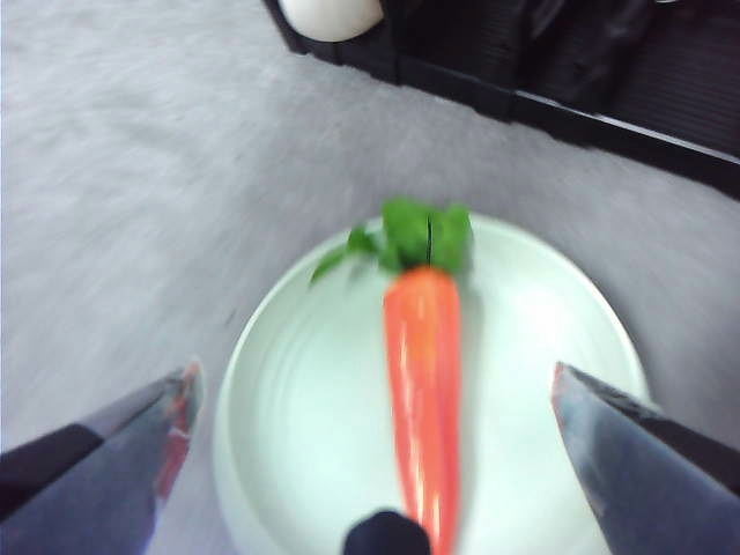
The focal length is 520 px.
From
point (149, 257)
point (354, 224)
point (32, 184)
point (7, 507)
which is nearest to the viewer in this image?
point (7, 507)

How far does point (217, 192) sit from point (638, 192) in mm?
258

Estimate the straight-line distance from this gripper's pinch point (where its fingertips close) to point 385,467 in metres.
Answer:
0.138

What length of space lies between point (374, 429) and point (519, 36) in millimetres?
230

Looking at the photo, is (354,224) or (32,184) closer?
(354,224)

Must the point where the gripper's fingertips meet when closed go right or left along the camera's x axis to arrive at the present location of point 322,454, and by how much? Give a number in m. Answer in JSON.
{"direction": "left", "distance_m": 0.029}

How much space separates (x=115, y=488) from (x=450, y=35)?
0.318 m

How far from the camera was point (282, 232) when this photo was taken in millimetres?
327

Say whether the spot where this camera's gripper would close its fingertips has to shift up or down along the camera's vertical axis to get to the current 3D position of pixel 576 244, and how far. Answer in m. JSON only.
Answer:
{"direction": "up", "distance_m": 0.042}

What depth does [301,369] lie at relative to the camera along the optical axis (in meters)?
0.286

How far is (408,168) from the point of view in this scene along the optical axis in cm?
32.1

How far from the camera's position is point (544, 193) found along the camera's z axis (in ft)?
0.948

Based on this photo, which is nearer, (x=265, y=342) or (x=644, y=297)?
(x=644, y=297)

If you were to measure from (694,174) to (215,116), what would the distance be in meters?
0.311

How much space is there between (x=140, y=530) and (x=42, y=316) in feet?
1.071

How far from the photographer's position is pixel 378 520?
0.774ft

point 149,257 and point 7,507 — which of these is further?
point 149,257

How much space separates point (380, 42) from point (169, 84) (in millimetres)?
186

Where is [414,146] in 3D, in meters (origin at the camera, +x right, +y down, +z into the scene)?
(0.022, -0.081, 0.326)

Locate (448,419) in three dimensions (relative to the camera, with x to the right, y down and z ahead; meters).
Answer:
(0.030, 0.063, 0.231)

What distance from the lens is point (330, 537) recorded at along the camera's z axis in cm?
24.9

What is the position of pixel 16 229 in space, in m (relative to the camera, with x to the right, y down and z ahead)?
(-0.273, -0.035, 0.394)

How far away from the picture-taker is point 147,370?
0.314 meters

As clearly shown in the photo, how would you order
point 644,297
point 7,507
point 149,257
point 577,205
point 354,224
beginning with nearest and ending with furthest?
point 7,507 → point 644,297 → point 577,205 → point 354,224 → point 149,257

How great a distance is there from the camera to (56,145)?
1.380 ft

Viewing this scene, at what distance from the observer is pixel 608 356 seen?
9.14 inches

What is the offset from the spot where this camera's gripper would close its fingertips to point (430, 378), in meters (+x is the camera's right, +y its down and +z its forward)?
(0.023, 0.020, 0.097)
